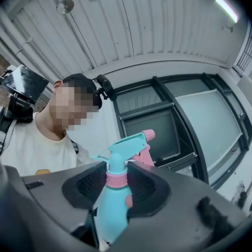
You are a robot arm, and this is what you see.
**At what distance from the camera does the surface at 137,71 appear, in cm? Digits only.**
126.3

**Say whether the surface at 154,142 sits closer to the lens than the surface at 139,167 does. Answer yes or no.**
no

**The pink collar at pixel 116,181 and the surface at 138,124: which of them is farther from the lens?**
surface at 138,124

**How far is the surface at 161,120 from me, looking through this camera, in cm? Digits only.**
117.3

